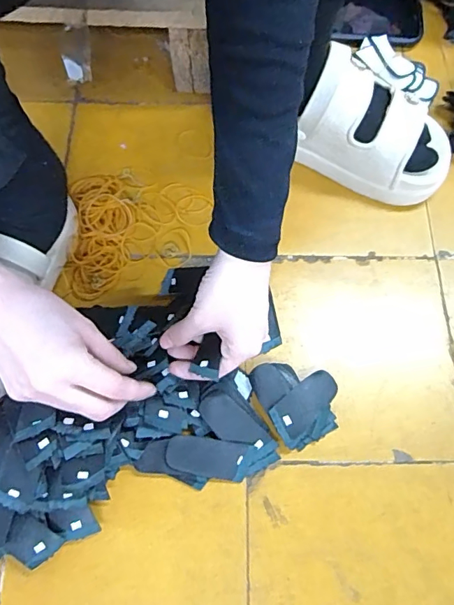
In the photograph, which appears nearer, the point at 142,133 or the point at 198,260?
the point at 198,260

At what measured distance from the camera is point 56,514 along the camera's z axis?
376mm

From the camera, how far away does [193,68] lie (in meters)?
0.51

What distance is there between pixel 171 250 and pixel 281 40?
239 mm

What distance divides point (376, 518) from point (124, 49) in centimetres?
58.2

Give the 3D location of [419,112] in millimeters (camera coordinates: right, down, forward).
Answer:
(195, -193, 469)

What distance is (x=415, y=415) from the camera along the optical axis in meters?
0.42

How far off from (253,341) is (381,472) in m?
0.17

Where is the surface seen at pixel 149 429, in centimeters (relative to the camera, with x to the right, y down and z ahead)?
(-6.8, 11.0, 40.1)

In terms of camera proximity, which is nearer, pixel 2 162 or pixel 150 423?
pixel 2 162

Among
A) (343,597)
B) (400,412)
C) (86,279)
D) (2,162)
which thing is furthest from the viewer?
(86,279)

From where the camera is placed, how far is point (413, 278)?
472 mm

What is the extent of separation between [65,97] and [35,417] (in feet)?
1.26

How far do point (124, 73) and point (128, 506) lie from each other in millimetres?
487

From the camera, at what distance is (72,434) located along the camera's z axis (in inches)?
14.24

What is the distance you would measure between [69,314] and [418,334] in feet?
1.06

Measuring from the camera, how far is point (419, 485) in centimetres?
39.9

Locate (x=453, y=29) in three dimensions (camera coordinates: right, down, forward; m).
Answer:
(0.280, -0.337, 0.571)

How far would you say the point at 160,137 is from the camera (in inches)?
21.24

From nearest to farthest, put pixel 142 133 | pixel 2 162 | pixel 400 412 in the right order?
pixel 2 162, pixel 400 412, pixel 142 133

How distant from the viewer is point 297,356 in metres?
0.45

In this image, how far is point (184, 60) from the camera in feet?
1.66

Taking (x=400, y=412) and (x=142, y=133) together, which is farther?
(x=142, y=133)
